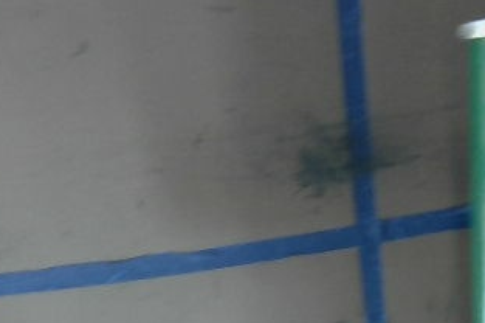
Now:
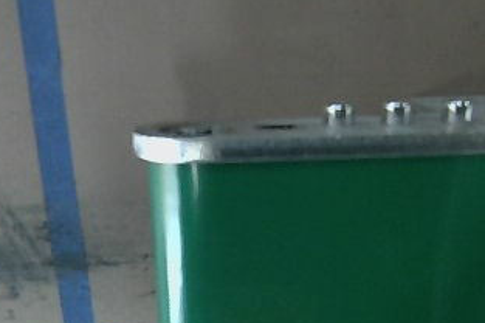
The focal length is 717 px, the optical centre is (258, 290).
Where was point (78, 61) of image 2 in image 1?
[373, 14]
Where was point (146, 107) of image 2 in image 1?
[420, 41]
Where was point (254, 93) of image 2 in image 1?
out of view
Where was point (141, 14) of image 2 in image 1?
out of view
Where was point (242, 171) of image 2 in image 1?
out of view
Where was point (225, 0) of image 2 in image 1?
out of view
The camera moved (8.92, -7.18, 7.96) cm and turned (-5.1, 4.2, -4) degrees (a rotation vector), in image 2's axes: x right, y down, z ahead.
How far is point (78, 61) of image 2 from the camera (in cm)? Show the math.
In image 1: (373, 14)
Lens distortion: small
With the camera's turn undone = (373, 14) rotated by (5.1, -4.2, 4) degrees = (345, -51)
Disparity in x = 345 - 78 = 267 px
Pixels from centre = 345 - 258 = 87 px
Depth = (focal length * move right - pixels from centre * move ahead) / disparity = (717 * 8.92 - 87 * 7.96) / 267 = (6395.64 - 692.52) / 267 = 5703.12 / 267 = 21.4 cm
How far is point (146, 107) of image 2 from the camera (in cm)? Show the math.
In image 1: (420, 41)
Lens distortion: small
With the camera's turn undone = (420, 41) rotated by (5.1, -4.2, 4) degrees = (390, -18)
Disparity in x = 390 - 146 = 244 px
Pixels from centre = 390 - 258 = 132 px
Depth = (focal length * move right - pixels from centre * move ahead) / disparity = (717 * 8.92 - 132 * 7.96) / 244 = (6395.64 - 1050.72) / 244 = 5344.92 / 244 = 21.9 cm
